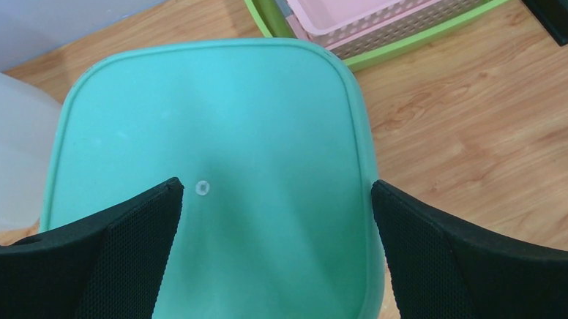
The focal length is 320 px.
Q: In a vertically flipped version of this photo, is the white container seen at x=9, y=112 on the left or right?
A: left
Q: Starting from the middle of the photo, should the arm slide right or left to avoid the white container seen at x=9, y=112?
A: right
